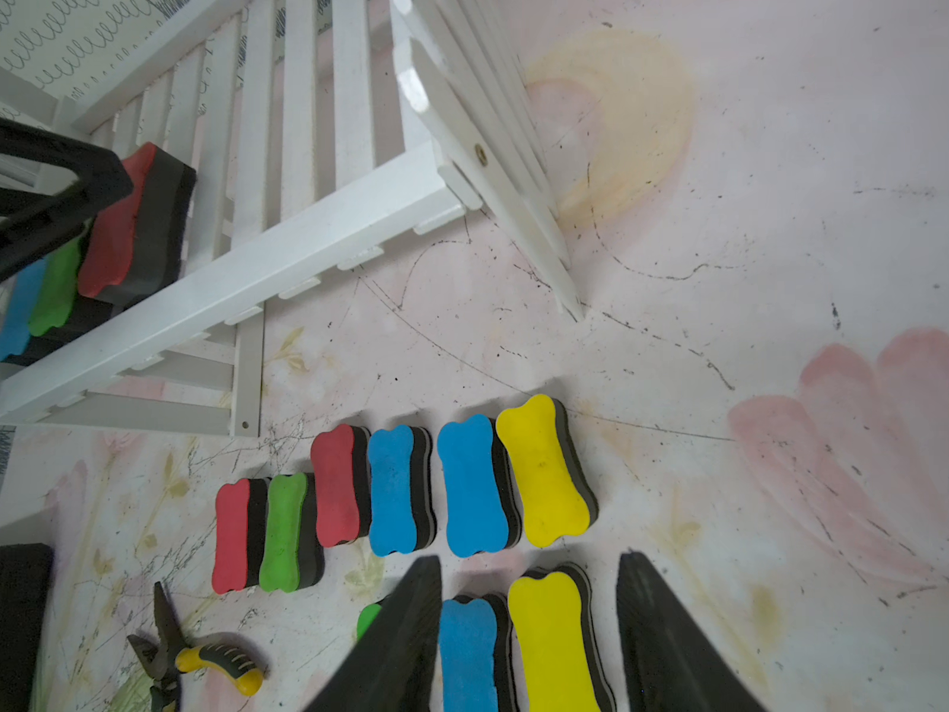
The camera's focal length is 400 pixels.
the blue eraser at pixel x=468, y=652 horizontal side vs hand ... left
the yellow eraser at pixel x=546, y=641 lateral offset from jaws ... right: 10mm
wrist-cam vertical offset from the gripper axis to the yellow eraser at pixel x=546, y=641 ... down: 118mm
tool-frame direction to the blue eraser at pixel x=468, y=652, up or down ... down
